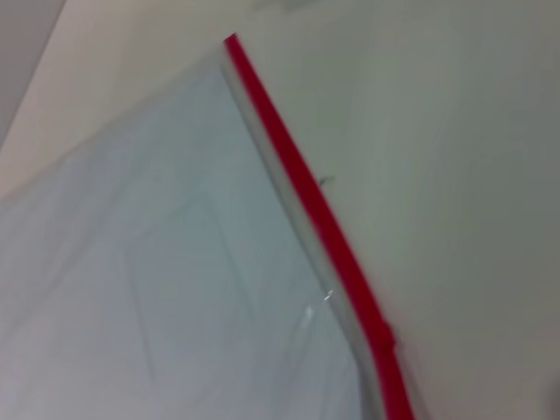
### Could you estimate how far the bag at (148, 262) is from the camera (meters)?
0.318m

### I'd like to know the distance between the surface at (29, 195) and the bag at (148, 262). Report lengths in meters.
0.141m

### Okay, the surface at (55, 391) versus the surface at (29, 195): which one's closer to the camera?
the surface at (55, 391)

